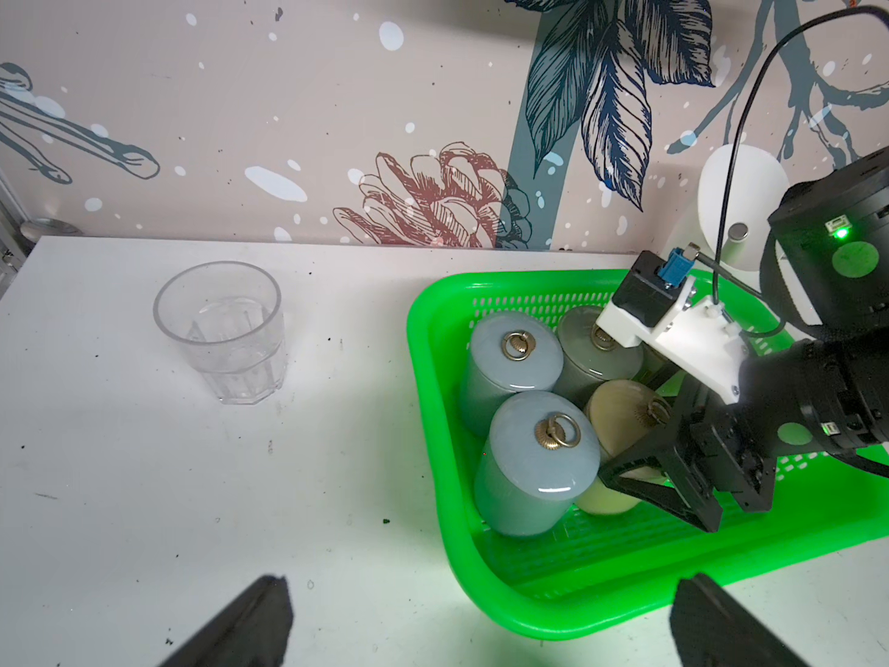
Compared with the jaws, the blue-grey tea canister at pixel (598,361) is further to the right in the image.
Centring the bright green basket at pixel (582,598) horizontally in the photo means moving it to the left.
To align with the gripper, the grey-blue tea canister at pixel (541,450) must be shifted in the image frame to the left.
